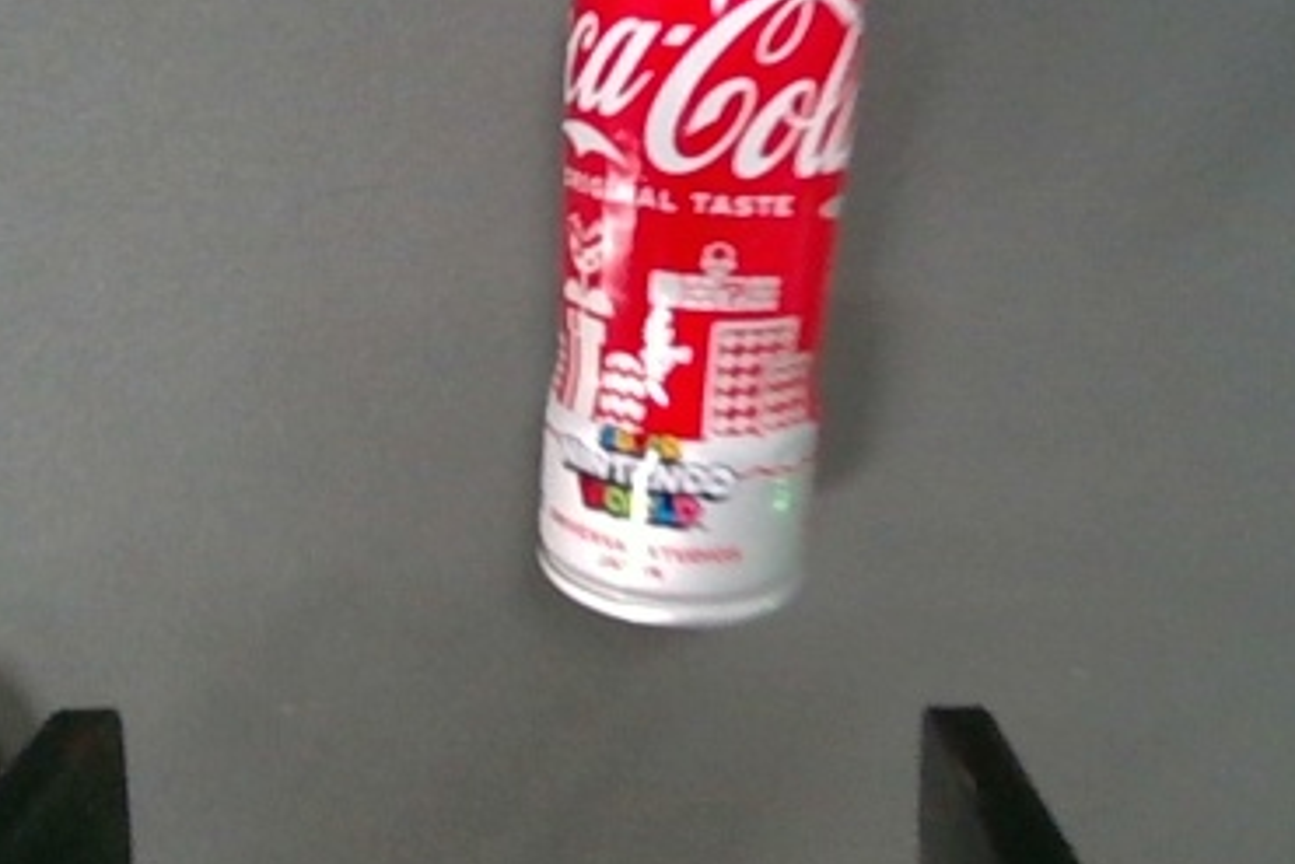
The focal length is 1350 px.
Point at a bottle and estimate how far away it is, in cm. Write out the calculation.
Pixel: (701, 127)
Edges: (563, 67), (860, 87)
Size in pixels = √((860 - 563)² + (87 - 67)²) = 298 px
True size ≈ 5.0 cm
Depth = focal length × true size / size in pixels = 1350 × 5.0 / 298 = 22.7 cm
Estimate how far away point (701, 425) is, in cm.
22.8
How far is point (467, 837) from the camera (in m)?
0.302
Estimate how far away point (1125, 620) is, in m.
0.298
